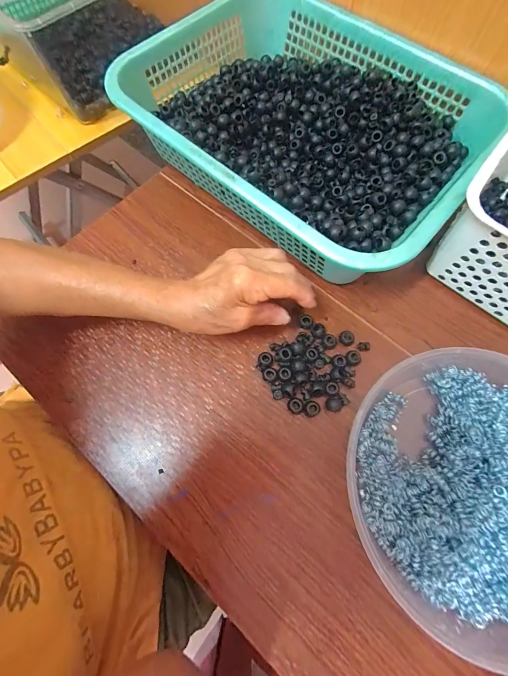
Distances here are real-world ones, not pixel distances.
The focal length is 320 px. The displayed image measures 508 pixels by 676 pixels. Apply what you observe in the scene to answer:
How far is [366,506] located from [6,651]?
256mm

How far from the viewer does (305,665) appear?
0.873 feet

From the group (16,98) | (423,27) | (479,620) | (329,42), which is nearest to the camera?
(479,620)

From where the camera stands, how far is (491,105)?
0.325 m

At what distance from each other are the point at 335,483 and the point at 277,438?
64mm

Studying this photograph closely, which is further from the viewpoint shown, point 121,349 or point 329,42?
point 329,42

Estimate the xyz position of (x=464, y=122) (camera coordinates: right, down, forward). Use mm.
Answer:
(251, -258, 356)

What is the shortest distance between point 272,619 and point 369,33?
0.610 metres

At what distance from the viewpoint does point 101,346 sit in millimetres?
338

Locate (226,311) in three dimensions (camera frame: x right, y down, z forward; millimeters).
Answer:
(-22, -23, 263)

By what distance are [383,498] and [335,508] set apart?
42mm

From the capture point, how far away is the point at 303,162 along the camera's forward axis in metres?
0.379

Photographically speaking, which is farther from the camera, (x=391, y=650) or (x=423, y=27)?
(x=423, y=27)

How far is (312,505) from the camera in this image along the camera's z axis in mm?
292

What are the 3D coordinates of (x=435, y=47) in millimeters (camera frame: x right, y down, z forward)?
(212, -340, 343)

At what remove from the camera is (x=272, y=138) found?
394 millimetres

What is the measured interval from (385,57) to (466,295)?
30.5 centimetres

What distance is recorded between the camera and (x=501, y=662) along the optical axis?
0.760 ft

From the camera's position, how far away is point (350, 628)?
27.1 centimetres

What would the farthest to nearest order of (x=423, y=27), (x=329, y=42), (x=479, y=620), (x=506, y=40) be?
(x=329, y=42), (x=423, y=27), (x=506, y=40), (x=479, y=620)

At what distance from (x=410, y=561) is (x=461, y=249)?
277 mm

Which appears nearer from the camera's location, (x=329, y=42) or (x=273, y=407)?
(x=273, y=407)

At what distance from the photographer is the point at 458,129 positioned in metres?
0.364
